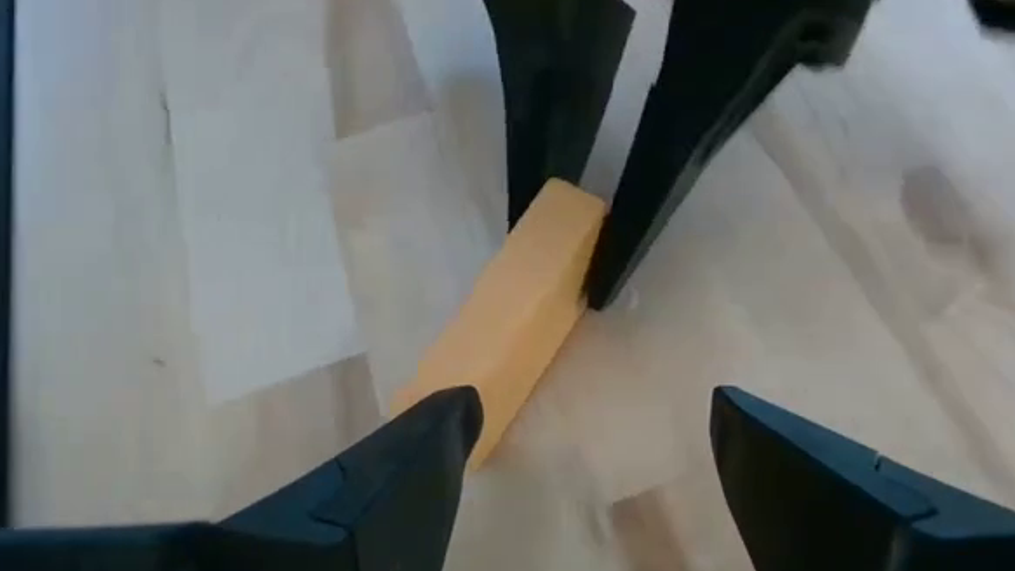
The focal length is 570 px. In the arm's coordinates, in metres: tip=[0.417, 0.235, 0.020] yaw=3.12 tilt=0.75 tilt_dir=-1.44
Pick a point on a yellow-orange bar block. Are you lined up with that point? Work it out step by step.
Yellow-orange bar block: at (497, 347)
Going straight down, the gripper lands at: (601, 432)
Offset right in the picture: about -0.019 m
Offset up in the picture: about 0.013 m
Picture right, in the arm's axes = (cos(yaw), sin(yaw)) = (cos(3.12), sin(3.12)) = (-1.000, 0.022)
Picture up, in the arm's axes = (-sin(yaw), cos(yaw)) = (-0.022, -1.000)
Move = offset right * picture right + offset up * picture up = -0.019 * (-1.000, 0.022) + 0.013 * (-0.022, -1.000) = (0.019, -0.013) m
Goal = tip + move = (0.417, 0.235) + (0.019, -0.013) = (0.436, 0.222) m
Length of the move = sqrt(0.019^2 + (-0.013)^2) = 0.023 m
Lined up (within 0.02 m)? 0.023 >= 0.02, so no
